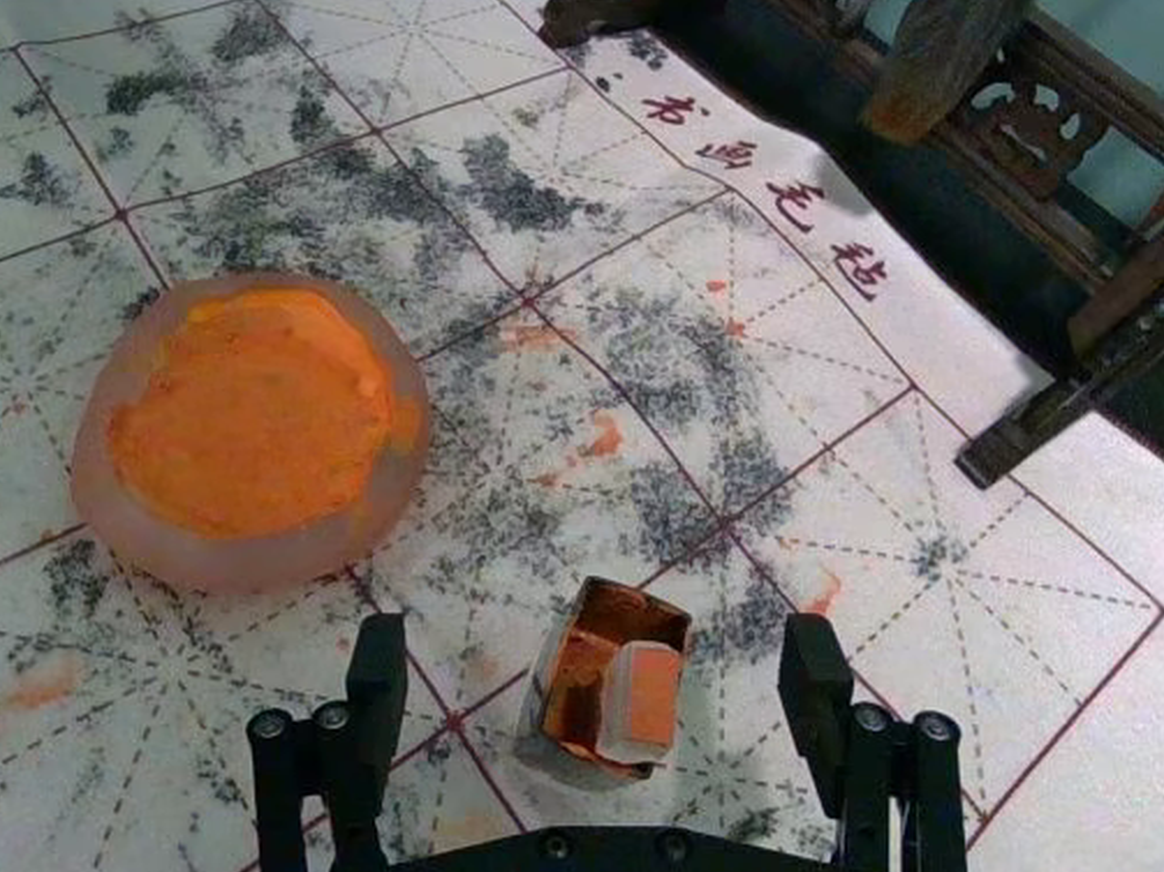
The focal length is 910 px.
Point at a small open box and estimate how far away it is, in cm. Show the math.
Pixel: (554, 664)
Endpoints: (588, 762), (638, 588)
Span in pixels = sqrt((638 - 588)**2 + (762 - 588)**2) = 181 px
Physical span ~ 3.9 cm
Depth = focal length * physical span / span in pixels = 910 * 3.9 / 181 = 19.6 cm
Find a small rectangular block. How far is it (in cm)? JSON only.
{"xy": [639, 706], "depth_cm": 17.0}
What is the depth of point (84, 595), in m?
0.231
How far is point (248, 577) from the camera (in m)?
0.229
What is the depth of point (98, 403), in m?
0.245
